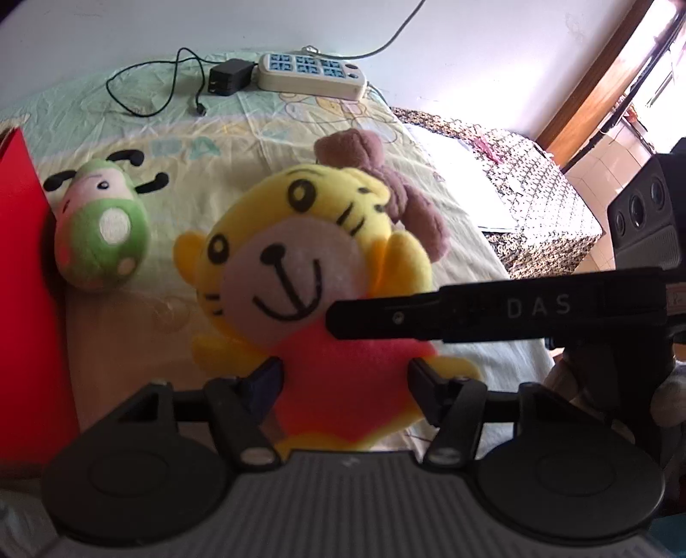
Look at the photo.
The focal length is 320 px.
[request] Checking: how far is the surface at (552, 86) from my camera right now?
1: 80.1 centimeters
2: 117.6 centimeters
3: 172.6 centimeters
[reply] 1: 80.1 centimeters
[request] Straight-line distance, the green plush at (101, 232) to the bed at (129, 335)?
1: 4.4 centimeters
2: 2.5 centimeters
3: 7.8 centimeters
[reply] 3: 7.8 centimeters
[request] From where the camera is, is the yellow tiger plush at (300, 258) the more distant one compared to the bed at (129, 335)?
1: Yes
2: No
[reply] 2: No
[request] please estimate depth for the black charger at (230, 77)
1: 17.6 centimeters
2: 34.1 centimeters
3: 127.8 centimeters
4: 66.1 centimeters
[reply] 2: 34.1 centimeters
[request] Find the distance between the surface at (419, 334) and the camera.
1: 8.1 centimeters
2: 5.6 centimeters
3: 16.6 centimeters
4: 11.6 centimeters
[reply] 4: 11.6 centimeters
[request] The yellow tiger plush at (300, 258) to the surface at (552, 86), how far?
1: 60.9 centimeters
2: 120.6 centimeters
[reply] 2: 120.6 centimeters
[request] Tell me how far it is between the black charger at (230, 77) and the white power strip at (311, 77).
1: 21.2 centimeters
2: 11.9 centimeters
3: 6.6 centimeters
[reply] 2: 11.9 centimeters
